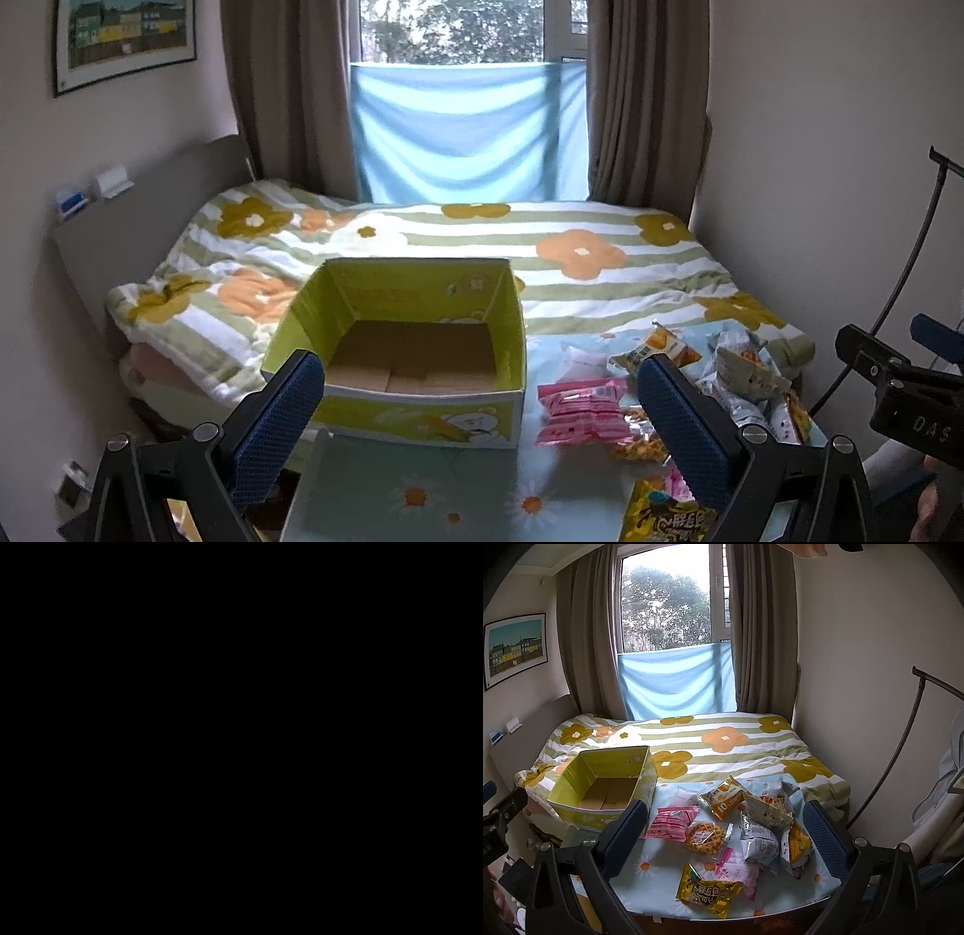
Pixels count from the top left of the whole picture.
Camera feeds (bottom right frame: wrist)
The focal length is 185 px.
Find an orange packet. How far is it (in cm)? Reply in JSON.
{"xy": [726, 799], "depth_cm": 46.4}
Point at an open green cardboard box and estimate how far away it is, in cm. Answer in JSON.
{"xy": [582, 819], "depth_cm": 33.4}
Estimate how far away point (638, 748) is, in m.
0.527
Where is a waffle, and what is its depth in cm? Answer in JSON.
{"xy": [704, 837], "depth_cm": 38.4}
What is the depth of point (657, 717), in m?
1.711
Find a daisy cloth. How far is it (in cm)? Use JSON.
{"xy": [651, 875], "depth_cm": 31.9}
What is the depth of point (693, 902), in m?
0.268
